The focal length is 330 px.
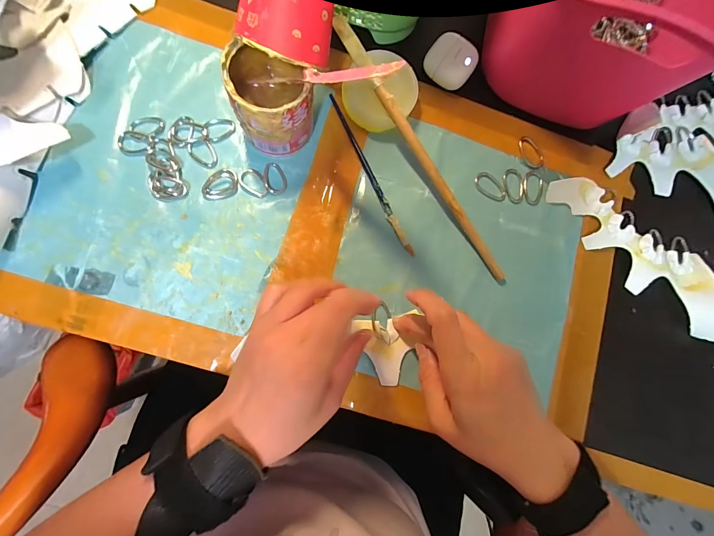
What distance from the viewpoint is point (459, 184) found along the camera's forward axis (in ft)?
1.042

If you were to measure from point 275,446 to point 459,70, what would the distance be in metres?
0.350

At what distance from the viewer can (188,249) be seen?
0.909ft

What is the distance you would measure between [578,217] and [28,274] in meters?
0.494

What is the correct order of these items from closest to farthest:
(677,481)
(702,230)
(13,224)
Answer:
1. (13,224)
2. (677,481)
3. (702,230)

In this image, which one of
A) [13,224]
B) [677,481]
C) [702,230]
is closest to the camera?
[13,224]

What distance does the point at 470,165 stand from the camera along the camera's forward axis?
32.2 centimetres

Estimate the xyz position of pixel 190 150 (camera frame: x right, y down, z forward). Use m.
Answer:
(-0.146, -0.103, 0.288)

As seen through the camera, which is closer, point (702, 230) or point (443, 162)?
point (443, 162)

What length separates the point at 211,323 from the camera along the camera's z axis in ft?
0.901

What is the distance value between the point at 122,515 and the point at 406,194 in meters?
0.311

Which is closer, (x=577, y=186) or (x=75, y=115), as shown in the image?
(x=75, y=115)

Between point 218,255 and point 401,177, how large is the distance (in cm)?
18.1

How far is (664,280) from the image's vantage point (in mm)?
337

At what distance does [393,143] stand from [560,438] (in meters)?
0.276

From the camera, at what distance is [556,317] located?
0.316m

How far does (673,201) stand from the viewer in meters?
0.350

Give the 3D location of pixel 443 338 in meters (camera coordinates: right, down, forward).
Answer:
(0.058, 0.047, 0.219)

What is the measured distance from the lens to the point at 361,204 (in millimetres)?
304

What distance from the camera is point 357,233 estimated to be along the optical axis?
0.301 metres

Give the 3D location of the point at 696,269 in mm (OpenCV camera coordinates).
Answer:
(352, 2, 340)

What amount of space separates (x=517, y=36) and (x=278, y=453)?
0.373 metres

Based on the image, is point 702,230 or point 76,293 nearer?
point 76,293
